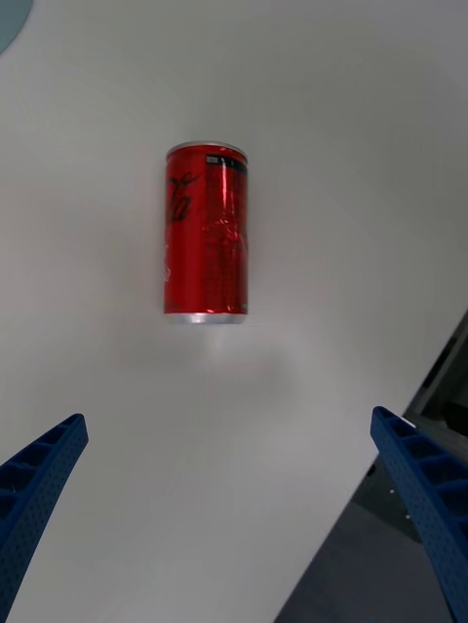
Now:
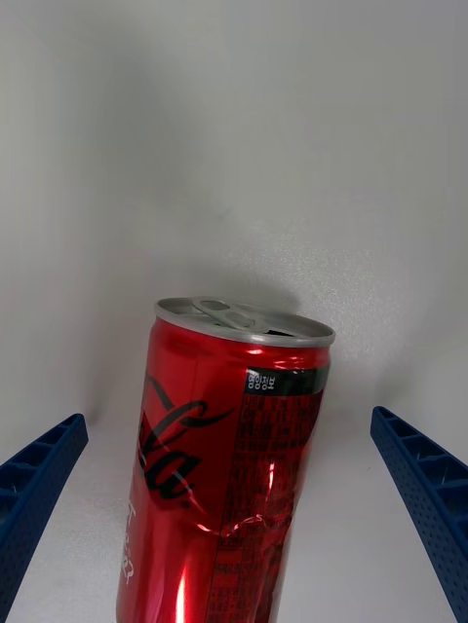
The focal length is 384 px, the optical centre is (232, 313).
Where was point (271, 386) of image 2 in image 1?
[216, 161]
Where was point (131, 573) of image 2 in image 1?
[169, 273]
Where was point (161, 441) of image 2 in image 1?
[175, 200]
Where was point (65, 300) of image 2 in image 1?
[119, 187]
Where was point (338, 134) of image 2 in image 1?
[241, 90]
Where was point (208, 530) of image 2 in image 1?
[199, 228]
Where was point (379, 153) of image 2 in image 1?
[262, 95]
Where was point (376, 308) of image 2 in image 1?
[277, 167]
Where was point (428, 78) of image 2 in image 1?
[277, 60]
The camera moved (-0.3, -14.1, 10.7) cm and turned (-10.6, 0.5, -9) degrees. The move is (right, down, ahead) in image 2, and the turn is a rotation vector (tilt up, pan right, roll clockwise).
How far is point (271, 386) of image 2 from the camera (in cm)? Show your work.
Match in image 1: (216, 161)
Lens distortion: small
Corrected for the turn = (216, 161) rotated by (10.6, -0.5, 9) degrees = (243, 70)
Disparity in y = 70 − 386 = -316 px
Pixels from centre = 70 − 313 = -243 px
Depth = (focal length × move down − pixels from centre × move ahead) / disparity = (384 × (-14.1) − (-243) × 10.7) / (-316) = (-5414.4 − (-2600.1)) / (-316) = -2814.3 / (-316) = 8.9 cm
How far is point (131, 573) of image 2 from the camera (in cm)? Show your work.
Match in image 1: (169, 273)
Lens distortion: small
Corrected for the turn = (169, 273) rotated by (10.6, -0.5, 9) degrees = (176, 189)
Disparity in y = 189 − 573 = -384 px
Pixels from centre = 189 − 313 = -124 px
Depth = (focal length × move down − pixels from centre × move ahead) / disparity = (384 × (-14.1) − (-124) × 10.7) / (-384) = (-5414.4 − (-1326.8)) / (-384) = -4087.6 / (-384) = 10.6 cm
